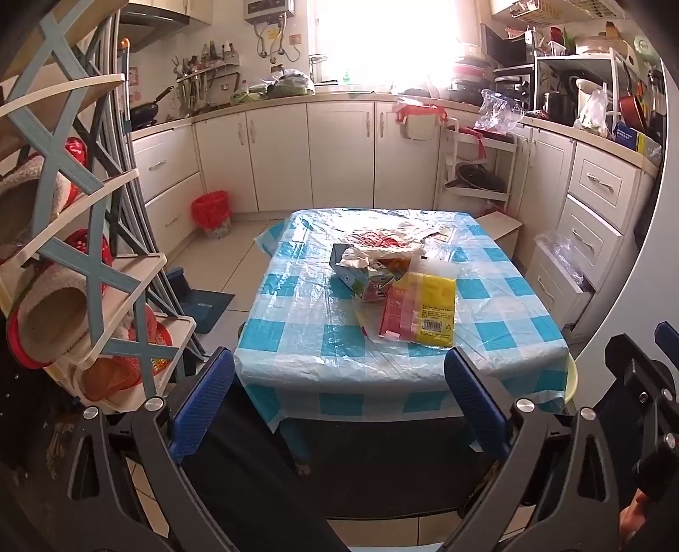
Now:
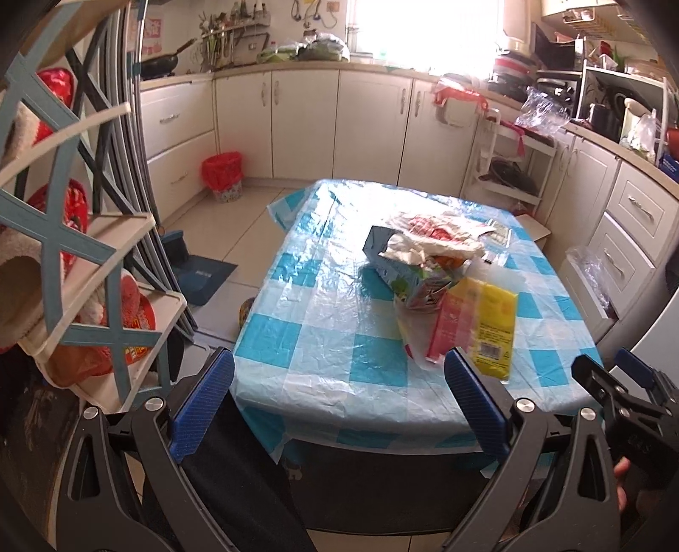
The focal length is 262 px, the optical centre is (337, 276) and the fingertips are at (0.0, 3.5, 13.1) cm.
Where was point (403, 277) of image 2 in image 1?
[359, 280]
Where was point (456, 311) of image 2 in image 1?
[400, 298]
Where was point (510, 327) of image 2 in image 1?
[450, 305]
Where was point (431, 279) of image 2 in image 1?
[376, 276]
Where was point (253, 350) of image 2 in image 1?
[251, 343]
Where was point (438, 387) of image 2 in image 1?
[390, 355]
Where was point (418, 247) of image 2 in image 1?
[364, 255]
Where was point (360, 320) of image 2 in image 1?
[328, 315]
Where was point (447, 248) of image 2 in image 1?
[388, 252]
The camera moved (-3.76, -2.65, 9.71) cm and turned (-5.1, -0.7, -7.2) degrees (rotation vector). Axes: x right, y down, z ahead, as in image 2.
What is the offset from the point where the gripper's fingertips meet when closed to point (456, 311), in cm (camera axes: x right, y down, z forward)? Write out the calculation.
In image 1: (400, 298)
Lens distortion: too large to triangulate
Depth ≈ 25.5 cm
Right of the camera ≈ 12.6 cm
Down from the camera ≈ 3.7 cm
From the fingertips = (right, down, depth) - fingertips = (12.6, 3.7, 25.5) - (0.0, 3.5, 13.1) = (12.6, 0.2, 12.4) cm
Between the fingers? no
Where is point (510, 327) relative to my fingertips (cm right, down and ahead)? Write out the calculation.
In image 1: (450, 305)
Lens distortion: too large to triangulate
Depth ≈ 24.5 cm
Right of the camera ≈ 19.5 cm
Down from the camera ≈ 5.8 cm
From the fingertips = (right, down, depth) - fingertips = (19.5, 5.8, 24.5) - (0.0, 3.5, 13.1) = (19.5, 2.3, 11.4) cm
Between the fingers? no
